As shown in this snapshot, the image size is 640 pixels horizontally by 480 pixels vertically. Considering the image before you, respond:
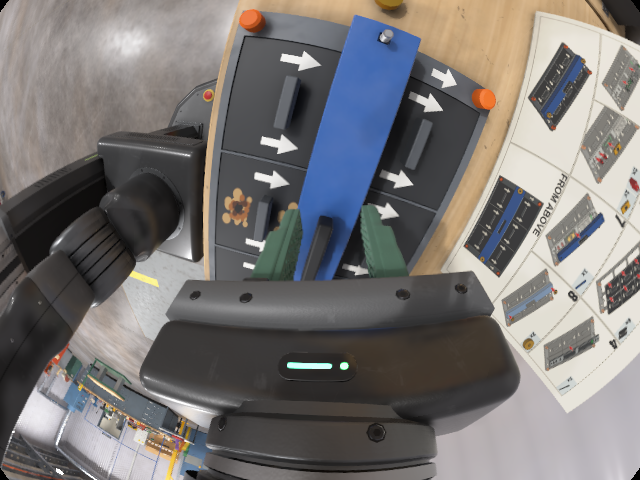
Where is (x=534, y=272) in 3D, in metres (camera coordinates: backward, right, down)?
(-0.196, 0.253, 0.038)

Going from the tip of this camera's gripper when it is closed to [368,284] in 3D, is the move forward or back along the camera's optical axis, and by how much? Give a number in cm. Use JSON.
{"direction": "back", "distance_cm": 8.8}

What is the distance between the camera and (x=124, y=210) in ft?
0.939

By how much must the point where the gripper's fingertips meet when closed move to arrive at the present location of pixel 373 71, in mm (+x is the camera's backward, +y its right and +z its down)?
(10, 35, -120)

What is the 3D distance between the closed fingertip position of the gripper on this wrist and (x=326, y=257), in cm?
9.6

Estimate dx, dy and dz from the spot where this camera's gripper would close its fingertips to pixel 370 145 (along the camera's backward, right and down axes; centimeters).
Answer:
(-2.4, 3.5, -6.6)

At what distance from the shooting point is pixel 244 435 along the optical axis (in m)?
0.033

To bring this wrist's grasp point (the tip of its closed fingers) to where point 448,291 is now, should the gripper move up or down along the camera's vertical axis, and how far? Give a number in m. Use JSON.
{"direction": "down", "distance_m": 0.031}

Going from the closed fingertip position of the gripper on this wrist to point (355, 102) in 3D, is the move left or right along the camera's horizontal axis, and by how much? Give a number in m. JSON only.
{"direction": "right", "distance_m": 0.021}

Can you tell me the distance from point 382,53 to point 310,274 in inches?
8.47

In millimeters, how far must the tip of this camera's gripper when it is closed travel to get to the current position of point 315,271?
87

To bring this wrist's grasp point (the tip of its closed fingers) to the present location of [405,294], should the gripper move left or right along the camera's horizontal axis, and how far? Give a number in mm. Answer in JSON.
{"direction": "right", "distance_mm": 18}

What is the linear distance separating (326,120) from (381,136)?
0.048 meters

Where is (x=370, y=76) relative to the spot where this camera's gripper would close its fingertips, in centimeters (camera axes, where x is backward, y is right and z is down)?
(0.8, 3.2, -11.7)

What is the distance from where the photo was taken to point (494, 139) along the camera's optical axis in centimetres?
21.9

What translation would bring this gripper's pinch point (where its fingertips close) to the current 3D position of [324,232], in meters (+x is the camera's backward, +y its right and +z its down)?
(-0.048, -0.004, 0.007)

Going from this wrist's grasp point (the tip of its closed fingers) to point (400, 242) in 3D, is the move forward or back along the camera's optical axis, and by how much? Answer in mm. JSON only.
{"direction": "forward", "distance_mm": 122}

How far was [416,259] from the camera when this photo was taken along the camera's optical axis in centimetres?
29.7

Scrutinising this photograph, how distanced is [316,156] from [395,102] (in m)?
0.083

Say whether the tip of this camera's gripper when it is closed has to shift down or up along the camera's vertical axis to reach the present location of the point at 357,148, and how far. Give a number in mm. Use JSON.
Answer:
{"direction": "up", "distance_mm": 64}
